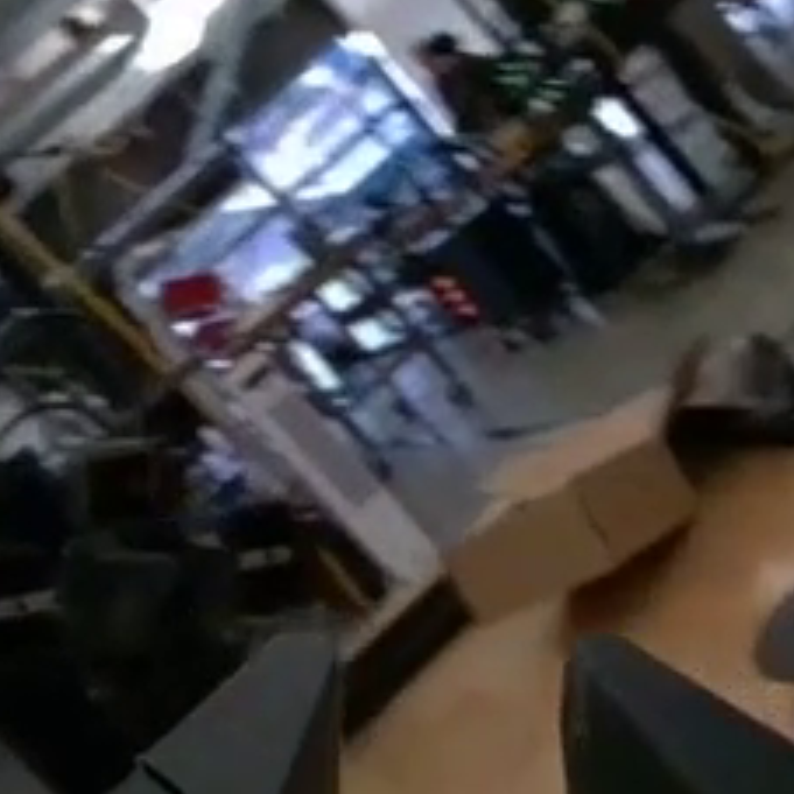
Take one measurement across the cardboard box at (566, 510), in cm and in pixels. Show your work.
True size ~ 14.0 cm
Edge pixels: (451, 568), (670, 459)
Size in the image = sqrt((670 - 451)**2 + (568 - 459)**2) = 245 px
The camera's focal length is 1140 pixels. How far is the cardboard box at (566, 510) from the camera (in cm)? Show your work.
Depth = focal length * true size / size in the image = 1140 * 14.0 / 245 = 65.1 cm
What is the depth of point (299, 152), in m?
4.953
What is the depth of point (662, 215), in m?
4.675
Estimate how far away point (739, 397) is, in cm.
68.8
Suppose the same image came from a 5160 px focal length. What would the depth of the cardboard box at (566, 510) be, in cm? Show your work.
Depth = focal length * true size / size in the image = 5160 * 14.0 / 245 = 294.9 cm
